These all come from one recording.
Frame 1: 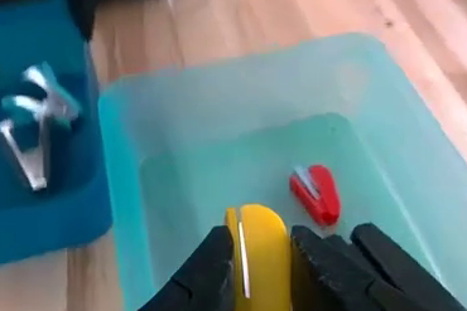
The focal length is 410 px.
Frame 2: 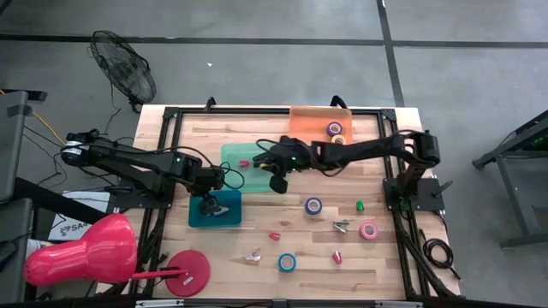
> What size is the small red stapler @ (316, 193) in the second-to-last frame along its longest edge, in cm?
4.1 centimetres
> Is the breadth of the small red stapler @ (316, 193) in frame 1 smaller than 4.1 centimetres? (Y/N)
Y
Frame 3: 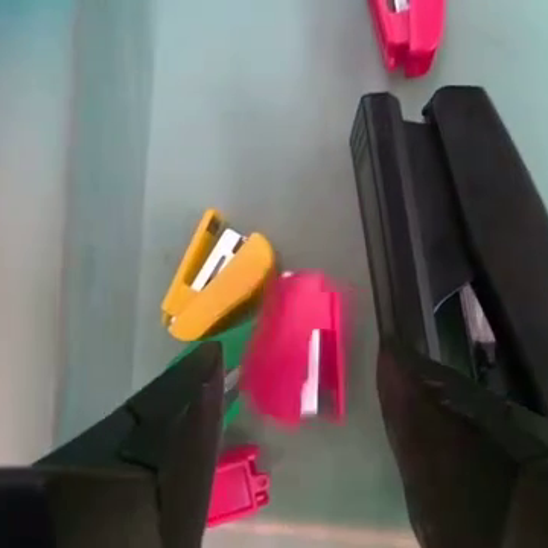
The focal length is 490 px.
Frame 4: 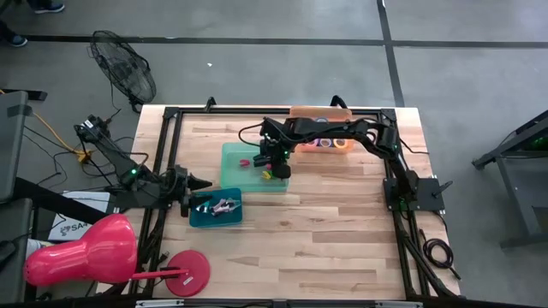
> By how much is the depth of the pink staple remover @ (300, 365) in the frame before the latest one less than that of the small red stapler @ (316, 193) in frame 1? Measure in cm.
13.9 centimetres
